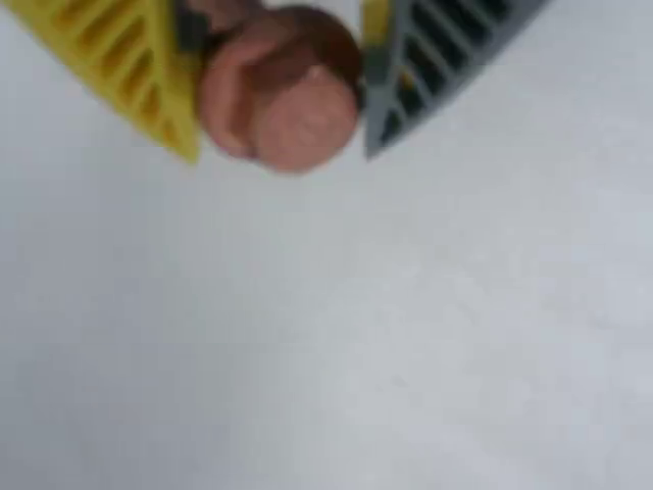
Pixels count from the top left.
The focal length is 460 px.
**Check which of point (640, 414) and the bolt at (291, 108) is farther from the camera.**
Point (640, 414)

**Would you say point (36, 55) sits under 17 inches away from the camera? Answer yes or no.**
Yes

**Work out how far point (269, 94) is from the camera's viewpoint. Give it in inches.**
Approximately 3 inches

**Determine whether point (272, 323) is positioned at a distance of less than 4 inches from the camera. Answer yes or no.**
No

